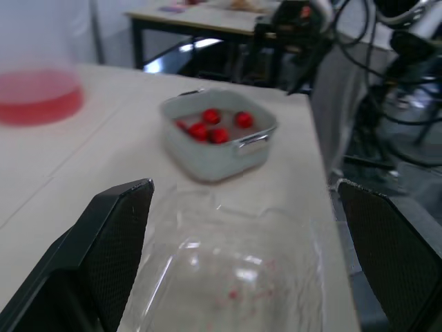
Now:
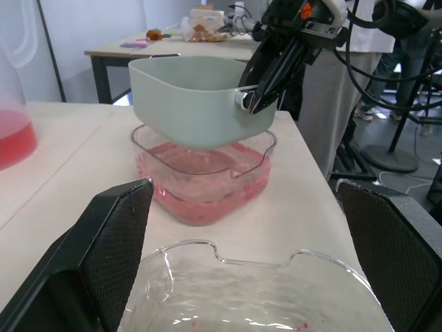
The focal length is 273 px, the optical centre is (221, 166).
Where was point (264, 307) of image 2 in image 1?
[242, 244]
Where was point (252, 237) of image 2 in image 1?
[246, 196]
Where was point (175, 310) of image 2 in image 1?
[179, 237]
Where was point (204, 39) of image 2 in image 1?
[242, 8]
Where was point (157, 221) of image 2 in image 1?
[174, 175]
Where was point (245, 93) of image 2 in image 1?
moved
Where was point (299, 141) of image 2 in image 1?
[307, 123]
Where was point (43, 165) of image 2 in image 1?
[89, 120]
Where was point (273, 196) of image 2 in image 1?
[270, 168]
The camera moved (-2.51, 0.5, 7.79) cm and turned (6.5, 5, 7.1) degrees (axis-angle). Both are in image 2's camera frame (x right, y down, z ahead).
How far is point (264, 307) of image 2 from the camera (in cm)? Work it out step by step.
Same point in image 1: (242, 244)
Lens distortion: small
Corrected for the turn = (242, 244) rotated by (-6.5, -5, -7.1) degrees = (230, 276)
Shift in x = 230 - 264 = -34 px
Pixels from centre = 230 - 221 = 9 px
Depth = (focal length * move right - pixels from centre * move ahead) / shift = (273 * (-2.51) - 9 * 7.79) / (-34) = (-685.23 - 70.11) / (-34) = -755.34 / (-34) = 22.2 cm
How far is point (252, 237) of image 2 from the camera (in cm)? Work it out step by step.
Same point in image 1: (246, 196)
Lens distortion: small
Corrected for the turn = (246, 196) rotated by (-6.5, -5, -7.1) degrees = (228, 226)
Shift in x = 228 - 252 = -24 px
Pixels from centre = 228 - 221 = 7 px
Depth = (focal length * move right - pixels from centre * move ahead) / shift = (273 * (-2.51) - 7 * 7.79) / (-24) = (-685.23 - 54.53) / (-24) = -739.76 / (-24) = 30.8 cm
